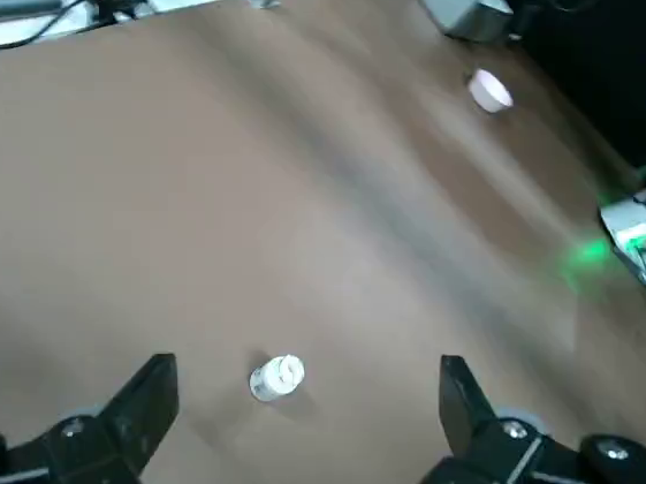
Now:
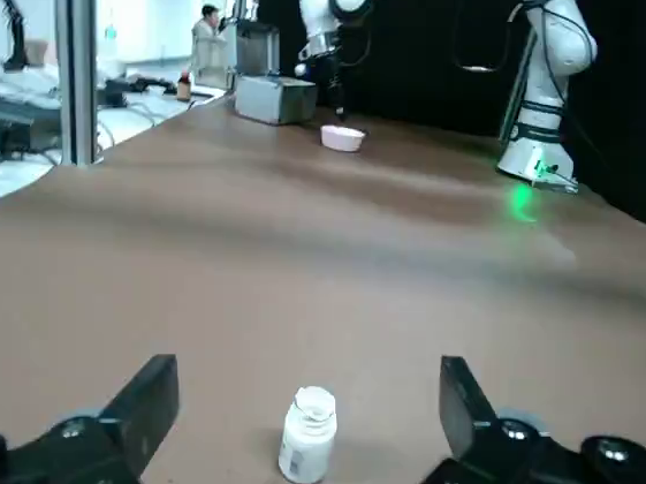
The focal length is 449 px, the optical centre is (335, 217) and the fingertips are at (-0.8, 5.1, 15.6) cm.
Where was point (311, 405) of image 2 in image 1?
[285, 371]
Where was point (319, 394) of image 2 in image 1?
[295, 363]
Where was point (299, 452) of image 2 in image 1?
[265, 385]
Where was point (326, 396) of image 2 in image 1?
[300, 367]
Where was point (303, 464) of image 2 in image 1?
[263, 391]
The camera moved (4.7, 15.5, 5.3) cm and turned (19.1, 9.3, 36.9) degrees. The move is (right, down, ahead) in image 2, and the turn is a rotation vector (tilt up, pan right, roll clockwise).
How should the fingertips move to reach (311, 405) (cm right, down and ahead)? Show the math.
In image 1: (285, 371)
Lens distortion: small
Corrected for the turn = (285, 371) rotated by (-19.1, -9.3, -36.9) degrees = (377, 586)
Shift in y = 586 − 405 = 181 px
Pixels from centre = 586 − 217 = 369 px
Depth = (focal length × move down − pixels from centre × move ahead) ÷ shift = (449 × 15.5 − 369 × 5.3) ÷ 181 = (6959.5 − 1955.7) ÷ 181 = 5003.8 ÷ 181 = 27.6 cm
Right of the camera = (x − centre x) × depth ÷ focal length = (311 − 335) × 27.6 ÷ 449 = -1.5 cm
Down from the camera = (y − centre y) × depth ÷ focal length = (405 − 217) × 27.6 ÷ 449 = 11.6 cm
Offset = (right, down, depth) − fingertips = (-1.5, 11.6, 27.6) − (-0.8, 5.1, 15.6) = (-0.7, 6.5, 12.0) cm
If I closed now, would that point be between the fingertips? no
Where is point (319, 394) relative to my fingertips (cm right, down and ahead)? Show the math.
In image 1: (295, 363)
Lens distortion: small
Corrected for the turn = (295, 363) rotated by (-19.1, -9.3, -36.9) degrees = (380, 567)
Shift in y = 567 − 394 = 173 px
Pixels from centre = 567 − 217 = 350 px
Depth = (focal length × move down − pixels from centre × move ahead) ÷ shift = (449 × 15.5 − 350 × 5.3) ÷ 173 = (6959.5 − 1855) ÷ 173 = 5104.5 ÷ 173 = 29.5 cm
Right of the camera = (x − centre x) × depth ÷ focal length = (319 − 335) × 29.5 ÷ 449 = -1.1 cm
Down from the camera = (y − centre y) × depth ÷ focal length = (394 − 217) × 29.5 ÷ 449 = 11.6 cm
Offset = (right, down, depth) − fingertips = (-1.1, 11.6, 29.5) − (-0.8, 5.1, 15.6) = (-0.3, 6.5, 13.9) cm
If I closed now, would that point be between the fingertips? no
